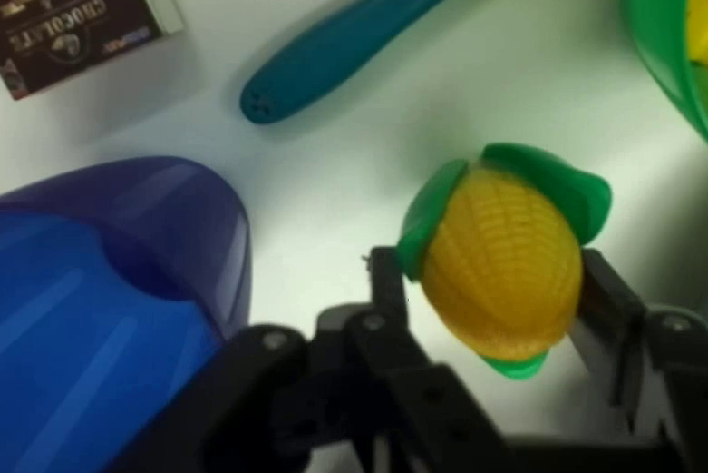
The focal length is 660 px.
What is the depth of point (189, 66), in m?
0.195
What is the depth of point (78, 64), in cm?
17.7
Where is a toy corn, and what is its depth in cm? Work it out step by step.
Pixel: (506, 212)
Edge pixels: (457, 337), (544, 152)
Span in the image = √((544 − 457)² + (337 − 152)²) = 204 px
True span ≈ 5.1 cm
Distance = focal length × true span ÷ span in the image = 660 × 5.1 ÷ 204 = 16.5 cm
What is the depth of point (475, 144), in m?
0.198
